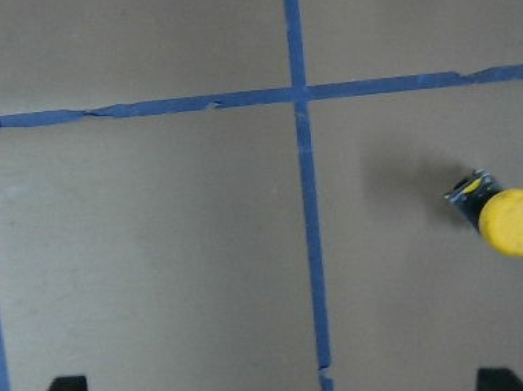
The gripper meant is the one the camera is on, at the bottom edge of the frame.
Prompt: Along the viewing direction, how far away is the yellow button? Reply in plain English.
Response: The camera sees the yellow button at a depth of 36.0 cm.

Prompt: Sideways distance, fingertips to the yellow button? Reply in plain English.
Response: Taken left-right from the claw, the yellow button is located 14.9 cm to the right.

